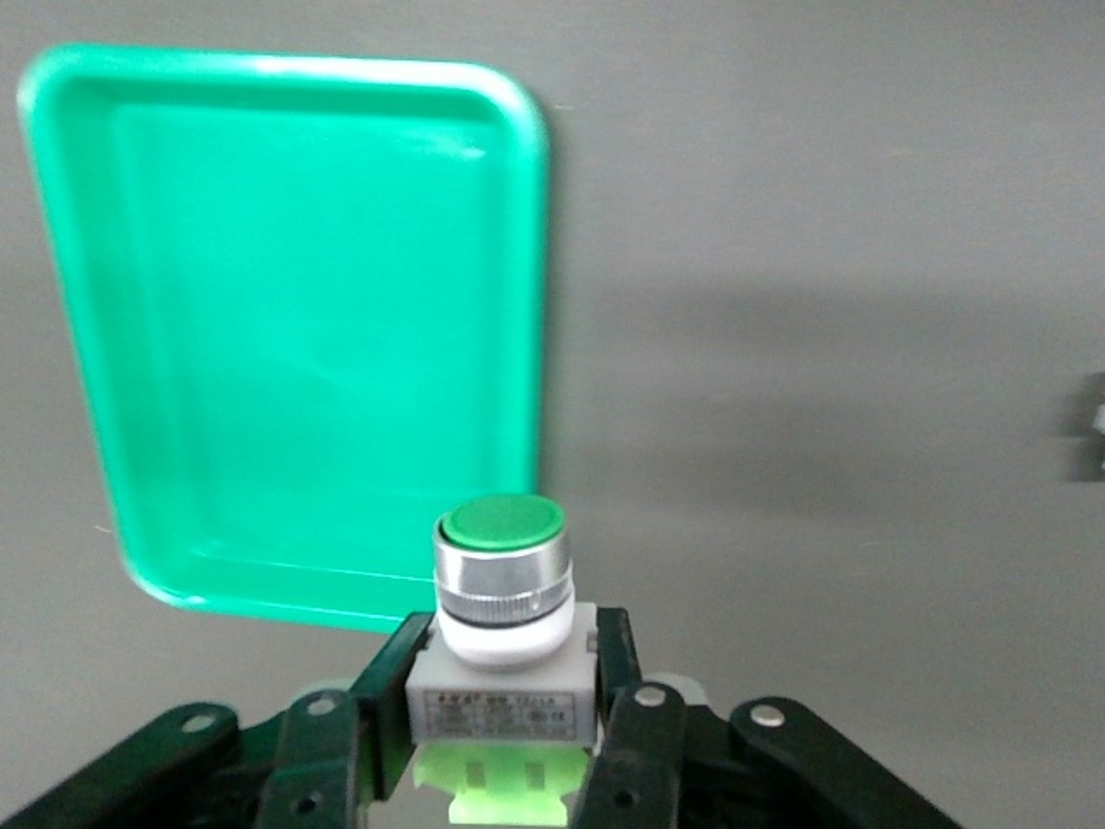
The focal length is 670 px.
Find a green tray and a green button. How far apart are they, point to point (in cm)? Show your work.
Green tray: at (301, 240), depth ≈ 37.4 cm
Green button: at (496, 522), depth ≈ 13.9 cm
Difference across the image ≈ 17.9 cm
Depth difference = 37.4 − 13.9 = 23.5 cm
Total distance = √(difference across the image² + depth difference²) = √(17.9² + 23.5²) = 29.5 cm
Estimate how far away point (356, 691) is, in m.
0.120
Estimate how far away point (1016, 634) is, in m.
0.418
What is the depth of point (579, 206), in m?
0.352
